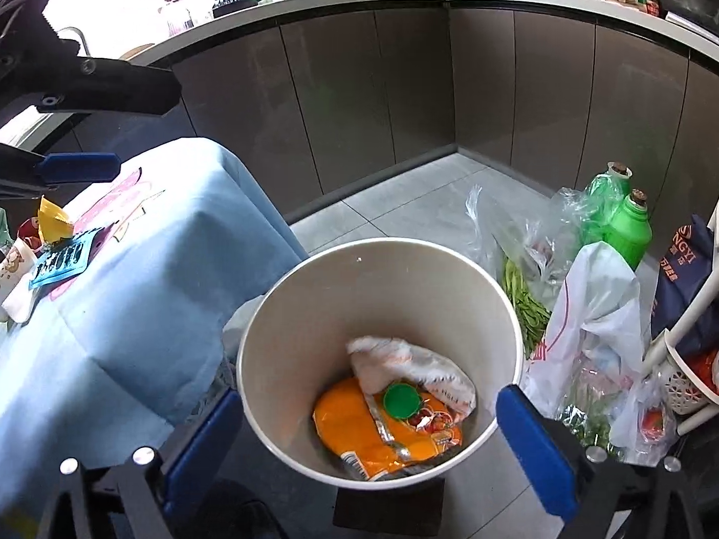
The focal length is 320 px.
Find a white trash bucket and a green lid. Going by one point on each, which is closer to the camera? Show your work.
White trash bucket: pixel (278, 317), depth ≈ 24.9 cm
Green lid: pixel (401, 400), depth ≈ 31.0 cm
Compare the depths: 24.9 < 31.0
Closer to the camera: white trash bucket
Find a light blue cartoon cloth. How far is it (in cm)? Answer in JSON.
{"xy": [130, 291], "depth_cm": 12.9}
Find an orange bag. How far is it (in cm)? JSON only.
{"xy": [365, 430], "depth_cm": 28.5}
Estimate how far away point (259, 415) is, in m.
0.19
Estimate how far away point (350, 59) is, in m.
0.82
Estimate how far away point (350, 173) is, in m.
1.13
